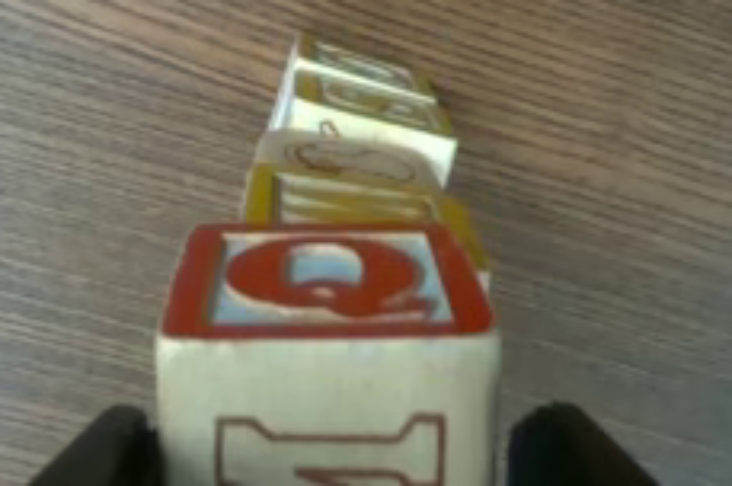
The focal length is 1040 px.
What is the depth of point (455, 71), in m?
0.238
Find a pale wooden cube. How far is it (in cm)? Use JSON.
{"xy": [330, 327], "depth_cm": 9.1}
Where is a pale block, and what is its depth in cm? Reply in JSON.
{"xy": [337, 107], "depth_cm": 18.1}
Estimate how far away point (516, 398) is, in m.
0.256
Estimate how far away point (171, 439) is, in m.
0.089
